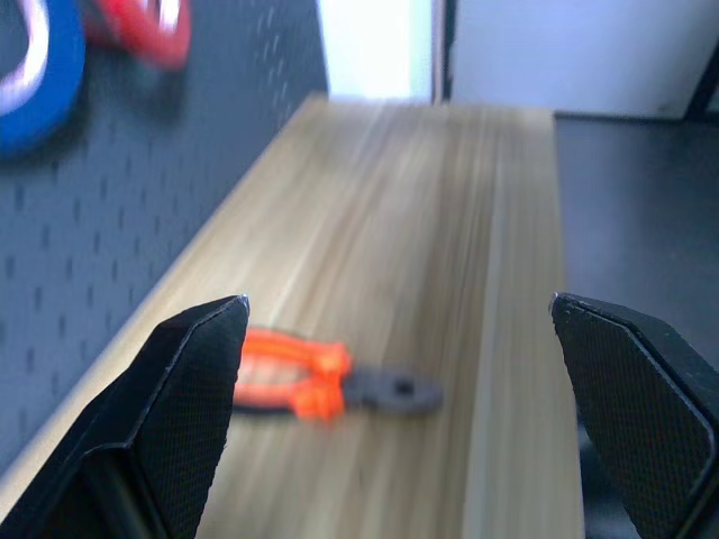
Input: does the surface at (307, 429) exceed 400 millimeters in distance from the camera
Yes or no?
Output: no
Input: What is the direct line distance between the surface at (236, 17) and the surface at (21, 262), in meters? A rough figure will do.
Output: approx. 0.28 meters
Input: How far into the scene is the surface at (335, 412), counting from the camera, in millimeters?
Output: approx. 243 millimeters
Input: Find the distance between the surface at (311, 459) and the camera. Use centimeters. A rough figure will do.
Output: approx. 23 centimeters
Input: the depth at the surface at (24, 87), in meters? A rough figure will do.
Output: approx. 0.21 meters
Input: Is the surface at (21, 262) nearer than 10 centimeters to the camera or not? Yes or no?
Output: no
